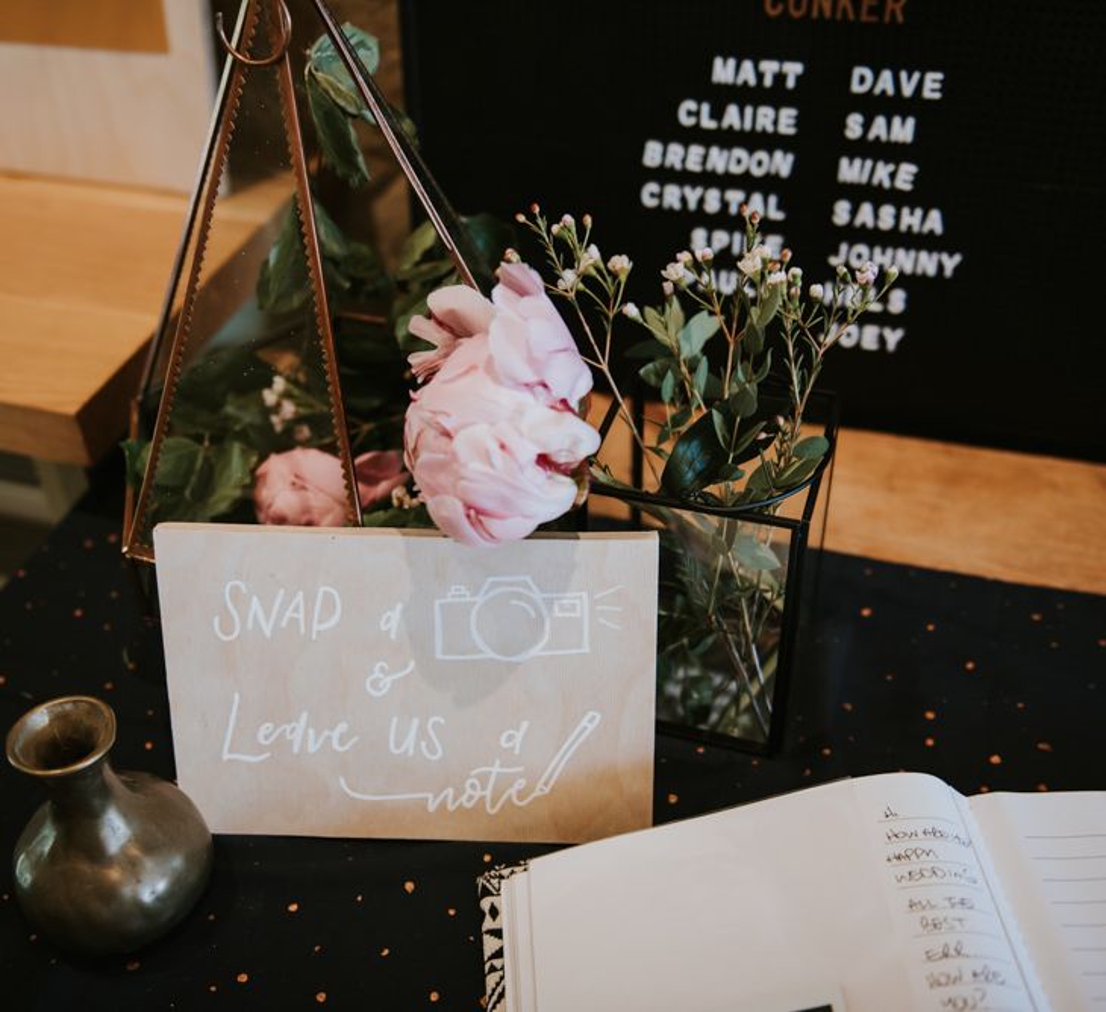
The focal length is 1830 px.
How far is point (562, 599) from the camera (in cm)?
80.3
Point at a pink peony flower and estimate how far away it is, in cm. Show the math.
Position in the image: (502, 418)
Endpoints: (478, 543), (529, 270)
Size in the image = √((529 - 478)² + (543 - 270)²) = 278 px
Real size ≈ 11.2 cm
Distance = focal length · real size / size in the image = 1830 · 11.2 / 278 = 73.7 cm
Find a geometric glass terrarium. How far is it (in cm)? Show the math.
Position in the image: (729, 597)
Endpoints: (714, 743), (814, 394)
Size in the image = √((814 - 714)² + (743 - 394)²) = 363 px
Real size ≈ 16.9 cm
Distance = focal length · real size / size in the image = 1830 · 16.9 / 363 = 85.2 cm
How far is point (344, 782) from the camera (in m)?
0.835
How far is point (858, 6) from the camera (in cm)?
94.9
